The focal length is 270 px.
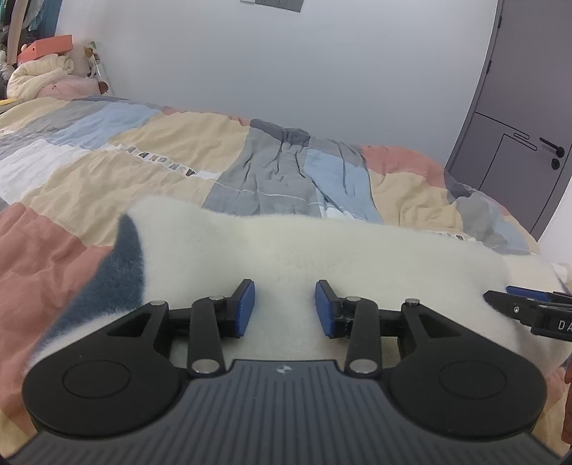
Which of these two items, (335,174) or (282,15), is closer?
(335,174)

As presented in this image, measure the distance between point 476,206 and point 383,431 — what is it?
0.707m

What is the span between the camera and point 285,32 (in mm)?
1225

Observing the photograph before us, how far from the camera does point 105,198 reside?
26.3 cm

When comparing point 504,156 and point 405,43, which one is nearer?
point 504,156

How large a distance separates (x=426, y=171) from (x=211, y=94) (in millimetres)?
1310

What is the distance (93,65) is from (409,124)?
2131 mm

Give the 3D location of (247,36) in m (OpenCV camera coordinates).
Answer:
(-0.220, -1.067, 1.237)

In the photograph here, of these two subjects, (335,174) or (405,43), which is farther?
(405,43)

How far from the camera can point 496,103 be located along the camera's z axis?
1.133 meters

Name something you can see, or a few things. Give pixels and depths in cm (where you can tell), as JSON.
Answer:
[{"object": "grey door", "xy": [518, 125]}, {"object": "quilt", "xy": [143, 157], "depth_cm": 37.6}, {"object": "fluffy white garment", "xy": [322, 258]}]

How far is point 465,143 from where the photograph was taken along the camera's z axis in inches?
56.67

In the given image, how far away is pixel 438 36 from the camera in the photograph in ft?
3.801

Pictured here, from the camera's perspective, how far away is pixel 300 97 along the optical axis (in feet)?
4.724

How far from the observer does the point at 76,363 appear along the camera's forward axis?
4.7cm

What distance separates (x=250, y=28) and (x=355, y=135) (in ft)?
2.974

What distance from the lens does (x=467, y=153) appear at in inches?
55.77

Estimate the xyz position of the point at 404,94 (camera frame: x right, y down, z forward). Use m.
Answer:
(0.720, -0.804, 1.396)
